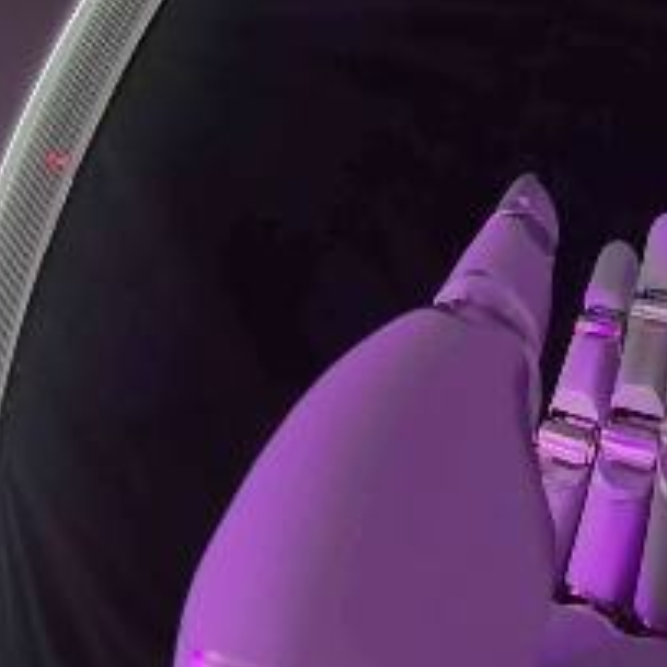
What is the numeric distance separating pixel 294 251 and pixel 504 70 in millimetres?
431

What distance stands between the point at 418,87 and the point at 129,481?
2.627ft

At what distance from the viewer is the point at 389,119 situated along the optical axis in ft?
2.428

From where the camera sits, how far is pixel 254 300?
0.796 m

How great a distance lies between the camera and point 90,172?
1.134 meters

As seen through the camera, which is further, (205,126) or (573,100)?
(205,126)

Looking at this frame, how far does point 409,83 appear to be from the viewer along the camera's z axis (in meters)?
0.737

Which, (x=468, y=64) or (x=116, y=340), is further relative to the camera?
(x=116, y=340)

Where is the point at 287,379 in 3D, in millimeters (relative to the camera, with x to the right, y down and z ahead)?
(-75, 59, 739)

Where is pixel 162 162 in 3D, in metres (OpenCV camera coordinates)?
(-0.400, -0.301, 0.990)

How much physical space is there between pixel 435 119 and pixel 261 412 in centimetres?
48.0

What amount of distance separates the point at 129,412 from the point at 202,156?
17.23 inches

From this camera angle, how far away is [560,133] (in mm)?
601

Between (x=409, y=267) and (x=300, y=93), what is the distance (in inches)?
15.10

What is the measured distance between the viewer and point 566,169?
23.14 inches

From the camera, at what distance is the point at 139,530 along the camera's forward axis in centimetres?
82.8

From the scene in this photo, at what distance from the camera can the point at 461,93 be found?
68.8cm

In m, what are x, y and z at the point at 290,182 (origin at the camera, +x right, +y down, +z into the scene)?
(-0.083, -0.216, 0.809)

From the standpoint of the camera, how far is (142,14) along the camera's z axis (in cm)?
116.6

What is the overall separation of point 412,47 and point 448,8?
0.094m

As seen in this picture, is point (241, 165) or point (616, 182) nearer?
point (616, 182)
